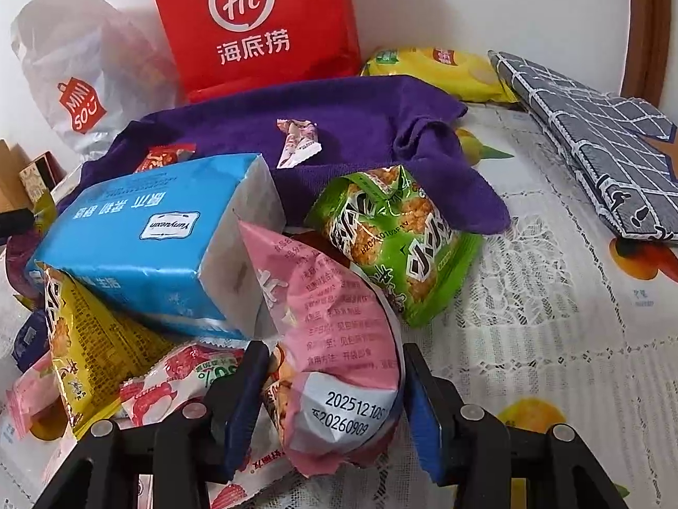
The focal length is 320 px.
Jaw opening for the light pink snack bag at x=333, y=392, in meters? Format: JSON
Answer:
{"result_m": 0.039}
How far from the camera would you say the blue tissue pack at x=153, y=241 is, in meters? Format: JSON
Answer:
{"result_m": 0.118}
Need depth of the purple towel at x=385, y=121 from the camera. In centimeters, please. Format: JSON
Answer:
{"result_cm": 26.9}
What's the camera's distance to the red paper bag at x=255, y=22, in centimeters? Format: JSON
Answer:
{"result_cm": 27.5}
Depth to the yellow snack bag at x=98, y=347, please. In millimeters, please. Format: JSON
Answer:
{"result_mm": 113}
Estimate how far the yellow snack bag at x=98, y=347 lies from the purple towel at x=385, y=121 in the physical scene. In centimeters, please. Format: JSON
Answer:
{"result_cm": 27.7}
